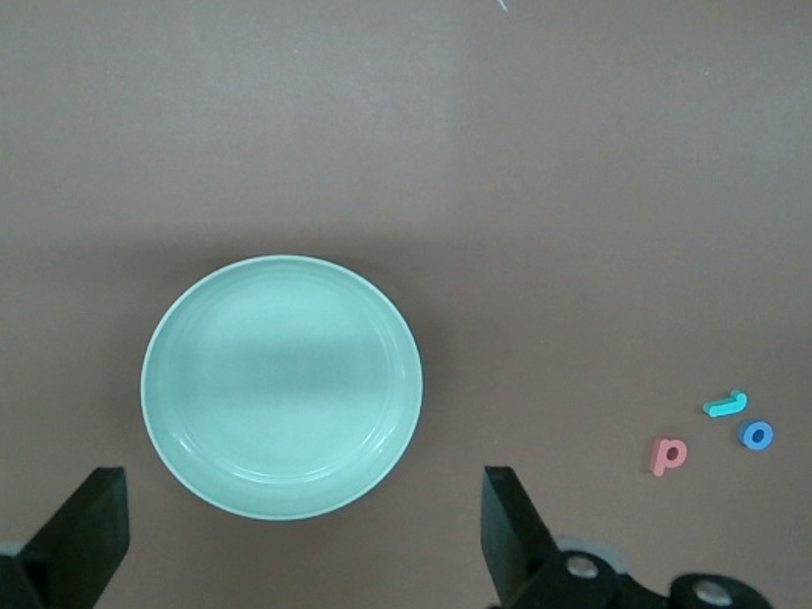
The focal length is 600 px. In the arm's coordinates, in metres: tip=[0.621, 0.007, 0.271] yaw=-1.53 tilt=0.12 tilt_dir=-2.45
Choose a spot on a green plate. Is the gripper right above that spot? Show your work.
Green plate: at (282, 386)
Where the gripper would land: (301, 273)
Offset right in the image ≈ -0.017 m
Offset up in the image ≈ -0.087 m
Image right, in the arm's axes = (cos(yaw), sin(yaw)) = (cos(-1.53), sin(-1.53)) = (0.041, -0.999)
Image up, in the arm's axes = (-sin(yaw), cos(yaw)) = (0.999, 0.041)
Move = offset right × image right + offset up × image up = -0.017 × (0.041, -0.999) + (-0.087) × (0.999, 0.041) = (-0.088, 0.013) m
New position = tip + move = (0.621, 0.007) + (-0.088, 0.013) = (0.533, 0.020) m
Length of the move = √((-0.088)² + 0.013²) = 0.089 m
Lined up (within 0.02 m)? 0.089 ≥ 0.02, so no
